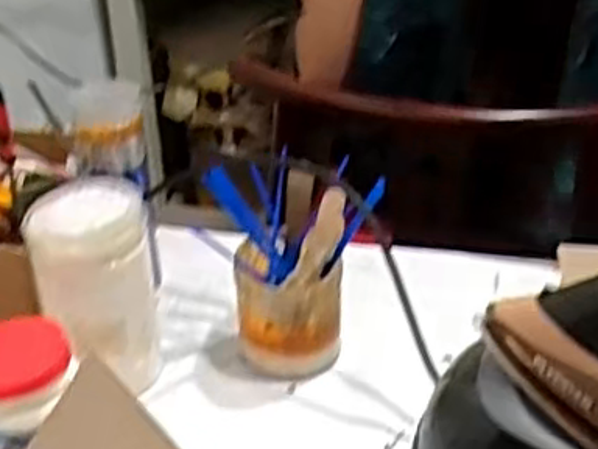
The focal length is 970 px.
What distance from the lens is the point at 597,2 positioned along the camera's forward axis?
3.848ft

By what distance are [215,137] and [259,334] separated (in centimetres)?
128.2

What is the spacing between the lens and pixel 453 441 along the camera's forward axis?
0.63 meters

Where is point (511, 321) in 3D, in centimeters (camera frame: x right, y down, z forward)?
(12.9, 5.9, 59.2)

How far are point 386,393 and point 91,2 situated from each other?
119.2 centimetres

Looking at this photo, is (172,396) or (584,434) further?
(172,396)

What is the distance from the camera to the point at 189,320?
0.81 m

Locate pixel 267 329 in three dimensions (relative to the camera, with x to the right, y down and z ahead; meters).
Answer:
(-0.024, 0.079, 0.727)

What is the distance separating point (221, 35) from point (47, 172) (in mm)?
1074

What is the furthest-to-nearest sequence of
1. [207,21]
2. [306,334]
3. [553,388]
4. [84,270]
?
1. [207,21]
2. [306,334]
3. [84,270]
4. [553,388]

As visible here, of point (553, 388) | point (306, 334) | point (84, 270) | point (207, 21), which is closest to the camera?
point (553, 388)

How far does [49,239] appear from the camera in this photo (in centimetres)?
66.9

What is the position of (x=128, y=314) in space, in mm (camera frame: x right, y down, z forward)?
(-123, 64, 697)

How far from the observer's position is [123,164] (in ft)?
2.53

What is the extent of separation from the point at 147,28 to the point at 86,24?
17.7cm

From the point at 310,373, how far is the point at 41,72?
21.49 inches

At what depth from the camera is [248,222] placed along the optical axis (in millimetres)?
752

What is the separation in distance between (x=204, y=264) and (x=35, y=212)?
22.4 cm

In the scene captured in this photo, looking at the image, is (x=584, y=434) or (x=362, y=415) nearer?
(x=584, y=434)

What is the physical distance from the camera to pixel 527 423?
0.59 meters

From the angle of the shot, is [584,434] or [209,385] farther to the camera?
[209,385]

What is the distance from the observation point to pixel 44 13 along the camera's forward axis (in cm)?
157.9

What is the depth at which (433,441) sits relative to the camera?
2.085ft
